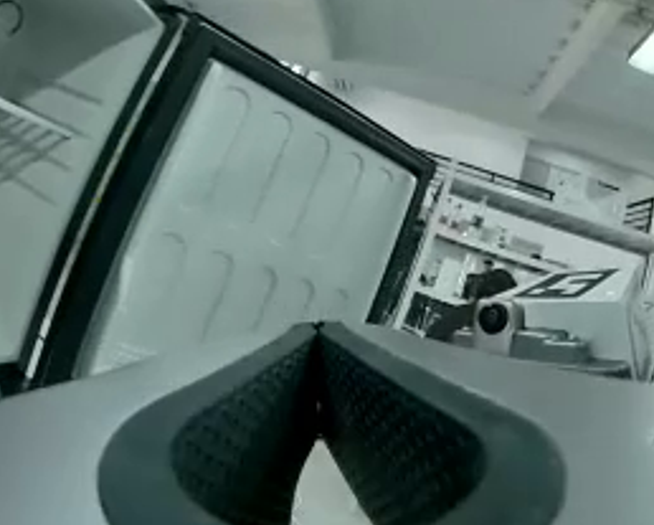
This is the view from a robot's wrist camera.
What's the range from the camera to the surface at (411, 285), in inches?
111.6
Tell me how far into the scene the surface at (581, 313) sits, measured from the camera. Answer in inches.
7.5
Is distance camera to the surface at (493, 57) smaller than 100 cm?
no
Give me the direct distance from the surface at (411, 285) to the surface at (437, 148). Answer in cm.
152.3
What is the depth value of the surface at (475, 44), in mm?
2607
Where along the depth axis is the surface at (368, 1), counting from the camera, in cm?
250.4
